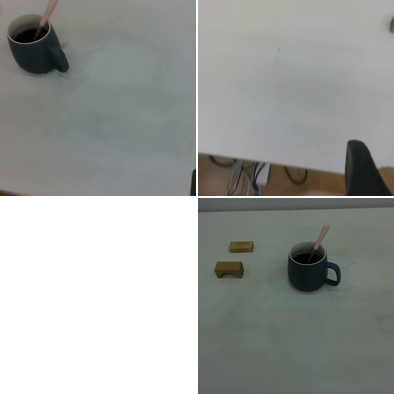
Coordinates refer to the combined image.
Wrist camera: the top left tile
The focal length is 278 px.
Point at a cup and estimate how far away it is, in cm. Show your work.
Location: (33, 55)
Endpoints: (13, 56), (58, 37)
Span in the image = sqrt((58 - 13)^2 + (56 - 37)^2) = 49 px
Actual span ≈ 9.1 cm
Depth = focal length * actual span / span in the image = 278 * 9.1 / 49 = 51.6 cm
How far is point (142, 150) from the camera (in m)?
0.503
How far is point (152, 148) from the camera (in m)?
0.504
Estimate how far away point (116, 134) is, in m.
0.517
